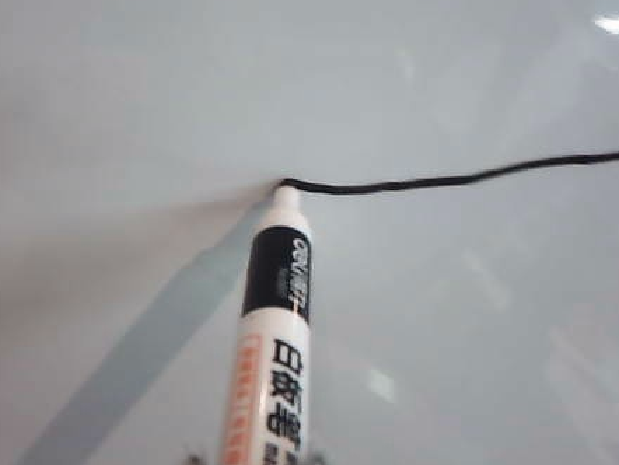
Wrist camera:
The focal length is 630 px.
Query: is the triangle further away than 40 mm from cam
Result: I can't see the triangle here.
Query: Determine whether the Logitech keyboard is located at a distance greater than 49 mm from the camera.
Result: I can't see the Logitech keyboard here.
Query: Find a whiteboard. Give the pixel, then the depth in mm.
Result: [67, 55], 183 mm
